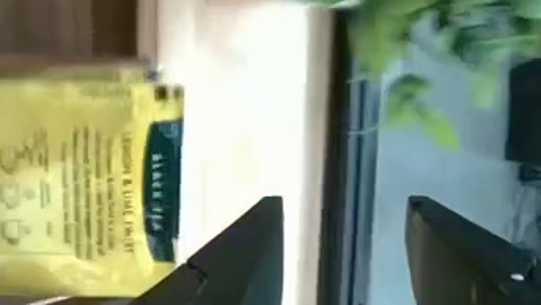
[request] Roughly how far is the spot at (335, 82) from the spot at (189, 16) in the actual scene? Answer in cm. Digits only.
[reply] 11.0
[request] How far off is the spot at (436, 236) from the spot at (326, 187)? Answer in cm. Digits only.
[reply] 23.5
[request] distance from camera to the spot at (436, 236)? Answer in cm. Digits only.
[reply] 8.8
